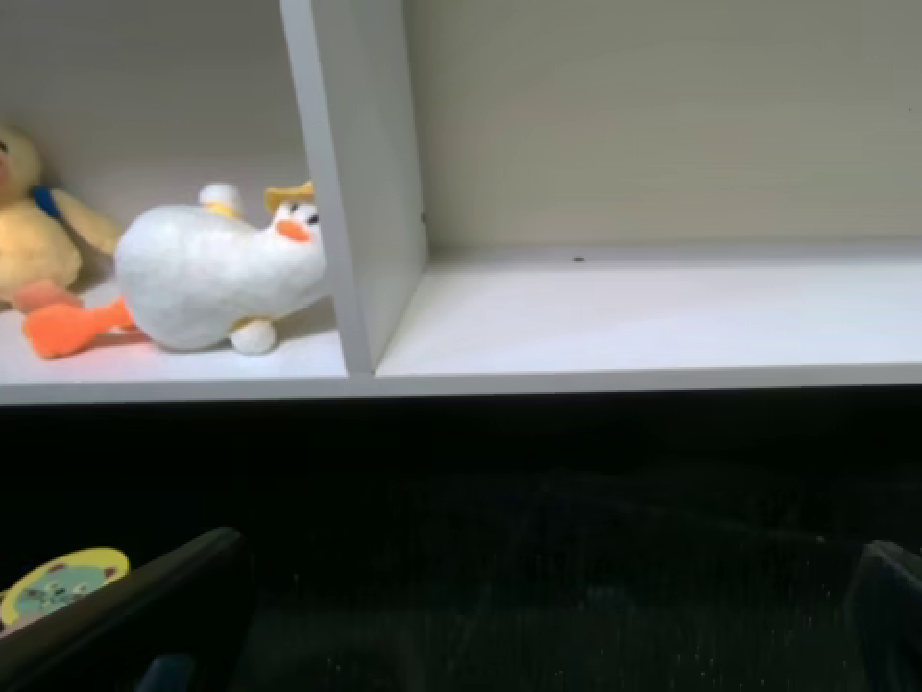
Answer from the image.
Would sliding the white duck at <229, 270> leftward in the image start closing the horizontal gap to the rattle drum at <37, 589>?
yes

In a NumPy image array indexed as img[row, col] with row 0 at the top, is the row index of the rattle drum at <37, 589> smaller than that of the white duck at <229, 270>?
no

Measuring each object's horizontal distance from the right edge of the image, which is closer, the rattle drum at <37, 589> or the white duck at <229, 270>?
the white duck

